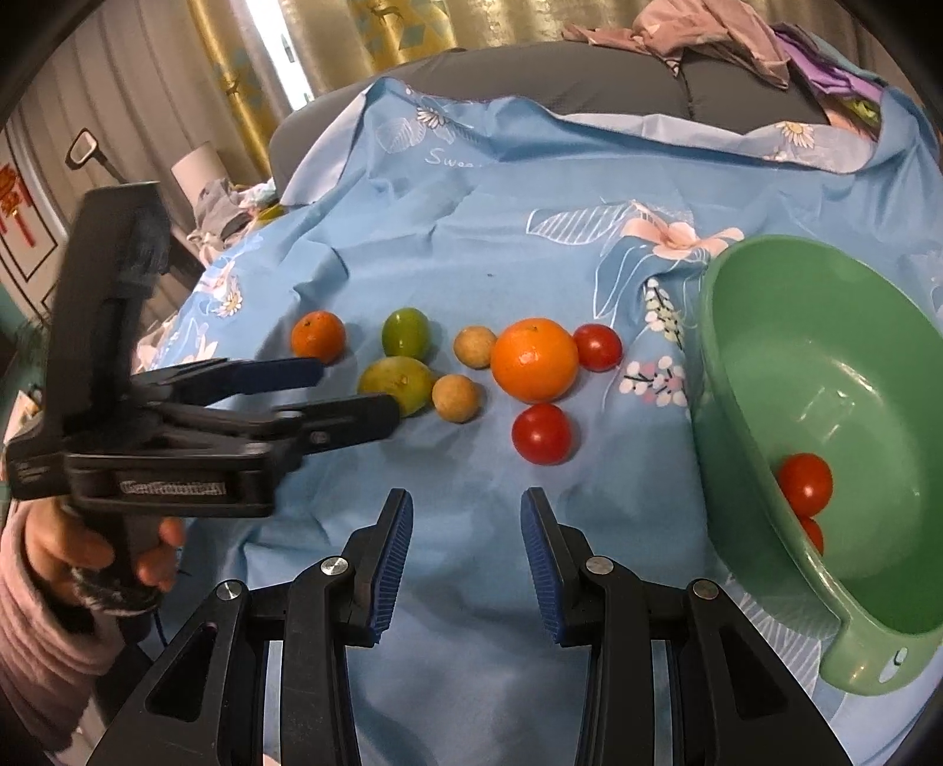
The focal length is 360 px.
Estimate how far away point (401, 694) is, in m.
0.112
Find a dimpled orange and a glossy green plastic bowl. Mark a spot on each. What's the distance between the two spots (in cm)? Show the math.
Dimpled orange: pixel (535, 357), depth ≈ 17.4 cm
Glossy green plastic bowl: pixel (777, 373), depth ≈ 15.4 cm
Gap in the image plane ≈ 14.6 cm
Depth gap = 17.4 - 15.4 = 2.0 cm
Straight-line distance = √(gap in the image plane² + depth gap²) = √(14.6² + 2.0²) = 14.7 cm
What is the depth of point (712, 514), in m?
0.110
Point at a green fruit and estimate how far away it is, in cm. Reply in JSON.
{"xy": [404, 379], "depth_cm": 19.2}
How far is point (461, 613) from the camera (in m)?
0.126
